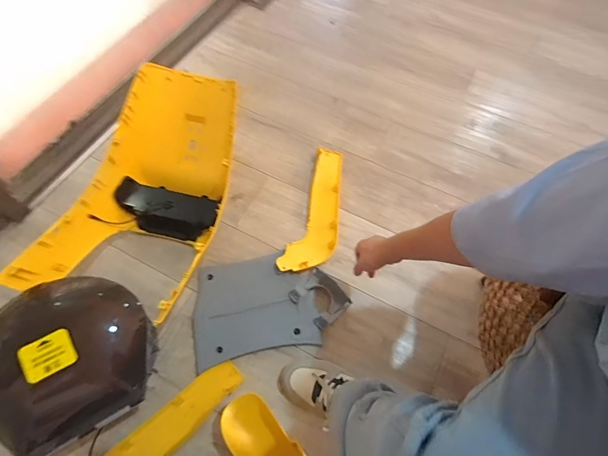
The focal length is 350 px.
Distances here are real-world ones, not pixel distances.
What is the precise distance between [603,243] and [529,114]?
3.826ft

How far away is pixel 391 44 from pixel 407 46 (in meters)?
0.064

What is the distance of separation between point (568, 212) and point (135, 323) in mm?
747

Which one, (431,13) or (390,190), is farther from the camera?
(431,13)

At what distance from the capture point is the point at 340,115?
3.897 feet

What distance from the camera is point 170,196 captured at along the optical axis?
91.8 centimetres

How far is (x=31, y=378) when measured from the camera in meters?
0.582

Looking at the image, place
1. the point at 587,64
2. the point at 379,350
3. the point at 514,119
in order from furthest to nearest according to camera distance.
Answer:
the point at 587,64, the point at 514,119, the point at 379,350

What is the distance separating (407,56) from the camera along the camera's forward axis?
1.359 meters

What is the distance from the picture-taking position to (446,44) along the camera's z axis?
4.598ft

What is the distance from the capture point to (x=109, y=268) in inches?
34.63

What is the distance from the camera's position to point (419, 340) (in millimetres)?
842

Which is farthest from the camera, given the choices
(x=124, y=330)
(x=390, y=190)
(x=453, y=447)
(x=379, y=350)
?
(x=390, y=190)

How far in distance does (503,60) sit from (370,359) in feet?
4.184

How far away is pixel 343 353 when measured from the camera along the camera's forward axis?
0.811 m

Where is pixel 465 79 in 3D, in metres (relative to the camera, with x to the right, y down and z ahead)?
(0.610, -0.560, 1.302)

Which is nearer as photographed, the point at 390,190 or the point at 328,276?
the point at 328,276

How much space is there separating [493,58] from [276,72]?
85.2cm

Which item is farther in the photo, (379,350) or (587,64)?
(587,64)

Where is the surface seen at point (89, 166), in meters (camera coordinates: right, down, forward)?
(-0.649, -0.185, 1.045)

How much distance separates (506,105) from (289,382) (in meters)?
1.181

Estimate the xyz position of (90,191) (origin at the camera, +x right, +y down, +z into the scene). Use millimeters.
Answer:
(-513, -88, 832)

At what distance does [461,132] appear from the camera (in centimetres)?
116.0
